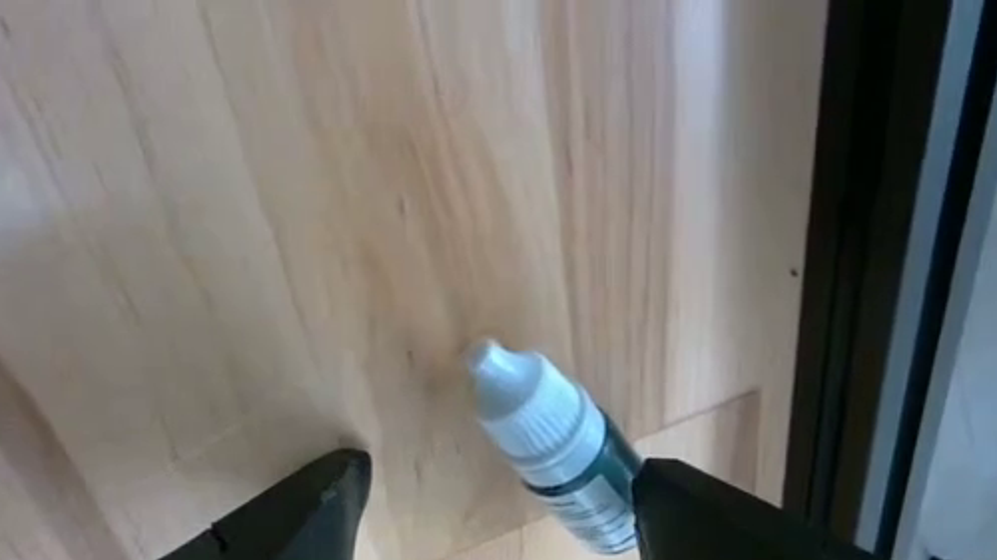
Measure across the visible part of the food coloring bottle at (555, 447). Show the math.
True size ≈ 1.6 cm
Edges: (521, 476), (601, 410)
Apparent size = √((601 − 521)² + (476 − 410)²) = 104 px
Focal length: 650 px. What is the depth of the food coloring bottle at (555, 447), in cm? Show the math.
Depth = focal length × true size ÷ apparent size = 650 × 1.6 ÷ 104 = 10.0 cm
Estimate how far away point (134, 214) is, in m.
0.077
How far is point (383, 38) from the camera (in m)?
0.079
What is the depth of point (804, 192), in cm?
10.8
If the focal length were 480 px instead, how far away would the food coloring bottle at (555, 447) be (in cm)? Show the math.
Depth = focal length × true size ÷ apparent size = 480 × 1.6 ÷ 104 = 7.4 cm
